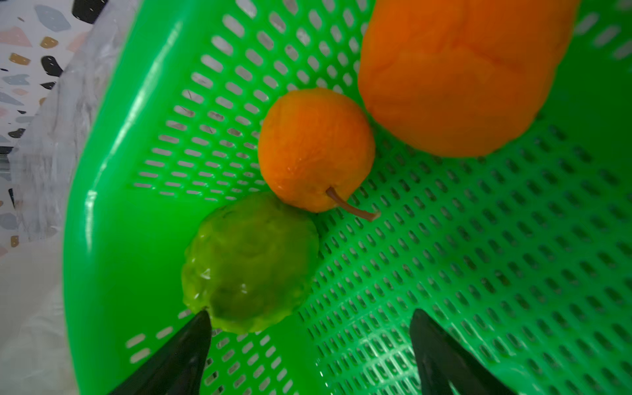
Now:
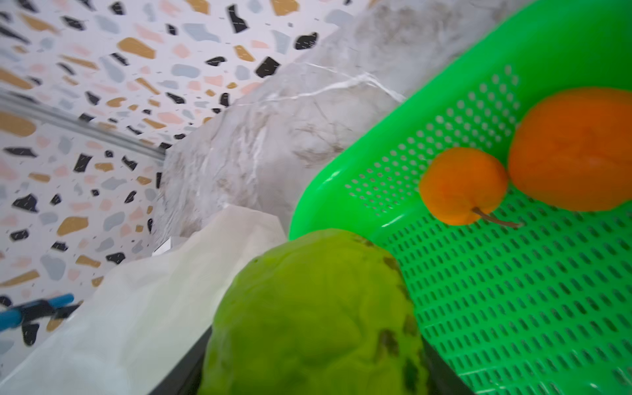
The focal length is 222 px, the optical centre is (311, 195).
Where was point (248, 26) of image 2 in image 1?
out of view
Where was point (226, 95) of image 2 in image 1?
[51, 59]
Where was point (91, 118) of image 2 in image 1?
out of view
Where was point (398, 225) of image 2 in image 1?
hidden
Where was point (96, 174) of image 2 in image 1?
out of view
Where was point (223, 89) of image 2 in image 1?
[38, 50]
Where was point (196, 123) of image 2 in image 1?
[29, 110]
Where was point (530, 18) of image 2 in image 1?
out of view
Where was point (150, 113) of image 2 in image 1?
out of view
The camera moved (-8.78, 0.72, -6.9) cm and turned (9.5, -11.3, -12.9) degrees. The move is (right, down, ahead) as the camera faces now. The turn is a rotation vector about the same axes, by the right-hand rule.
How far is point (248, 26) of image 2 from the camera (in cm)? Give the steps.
In image 1: out of view, so can't triangulate
Depth by eye ~ 38.2 cm
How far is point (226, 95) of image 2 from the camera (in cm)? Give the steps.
In image 1: (51, 59)
Lens distortion: small, but non-square pixels can throw off triangulation
Depth by eye ~ 52.7 cm
